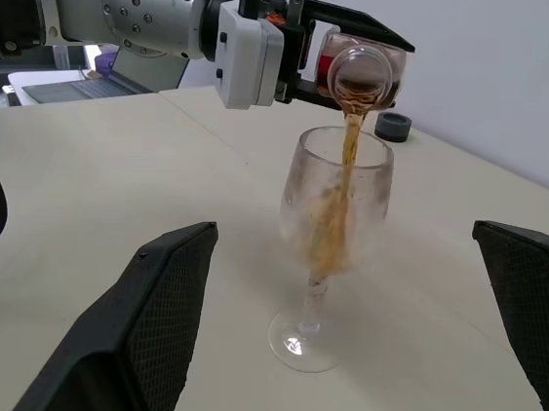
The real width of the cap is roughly 0.058m.
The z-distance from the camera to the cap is 0.678m.
